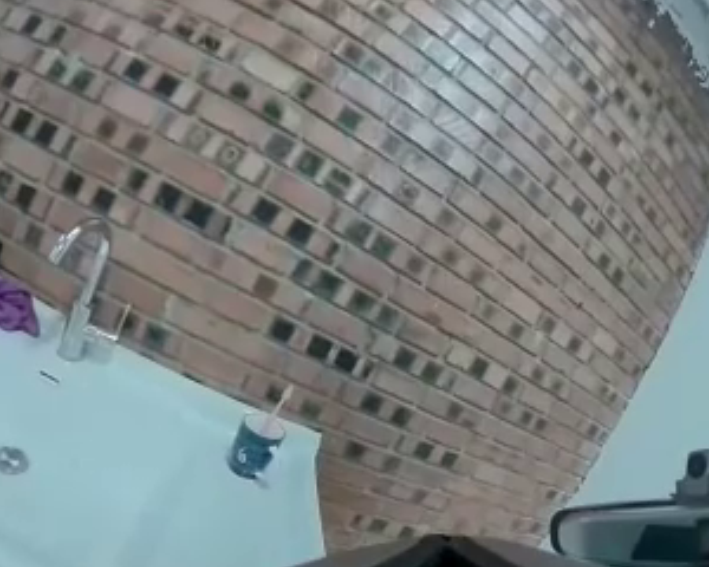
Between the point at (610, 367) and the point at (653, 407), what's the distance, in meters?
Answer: 0.199
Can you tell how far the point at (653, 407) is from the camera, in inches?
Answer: 30.7
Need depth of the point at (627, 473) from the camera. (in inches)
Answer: 29.2
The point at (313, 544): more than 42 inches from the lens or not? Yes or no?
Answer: no
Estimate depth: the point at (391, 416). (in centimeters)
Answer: 75.7
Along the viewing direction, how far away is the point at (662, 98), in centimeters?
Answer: 81.4
